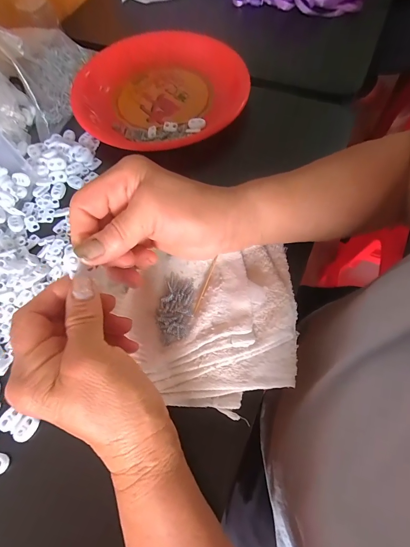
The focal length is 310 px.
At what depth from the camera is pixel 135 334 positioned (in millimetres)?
273

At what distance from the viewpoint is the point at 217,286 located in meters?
0.28

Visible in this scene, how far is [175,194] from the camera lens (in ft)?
0.68

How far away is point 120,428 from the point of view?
17.4 cm

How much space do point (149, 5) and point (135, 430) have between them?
65.0cm

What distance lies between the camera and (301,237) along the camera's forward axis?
0.29m

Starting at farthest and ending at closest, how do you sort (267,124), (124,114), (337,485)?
(267,124)
(124,114)
(337,485)

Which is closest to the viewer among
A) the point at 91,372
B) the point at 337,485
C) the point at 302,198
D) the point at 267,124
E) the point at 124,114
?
the point at 91,372

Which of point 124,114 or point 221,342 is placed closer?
point 221,342

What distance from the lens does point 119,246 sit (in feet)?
0.71

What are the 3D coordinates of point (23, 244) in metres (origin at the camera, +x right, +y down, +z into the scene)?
(-0.199, -0.032, 0.341)

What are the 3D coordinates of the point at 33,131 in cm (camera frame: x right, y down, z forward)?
(-23.2, -19.2, 42.7)

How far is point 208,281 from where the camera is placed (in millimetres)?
291

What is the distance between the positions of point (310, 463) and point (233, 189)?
8.73 inches

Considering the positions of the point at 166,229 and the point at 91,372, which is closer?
the point at 91,372

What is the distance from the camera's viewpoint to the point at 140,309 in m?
0.28

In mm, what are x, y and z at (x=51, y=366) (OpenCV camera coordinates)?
(-87, 53, 175)

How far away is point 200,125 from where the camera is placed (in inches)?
15.95

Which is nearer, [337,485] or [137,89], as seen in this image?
[337,485]

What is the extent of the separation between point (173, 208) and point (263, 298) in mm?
121

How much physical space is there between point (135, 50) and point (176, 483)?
1.739ft

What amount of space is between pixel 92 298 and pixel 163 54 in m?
0.41
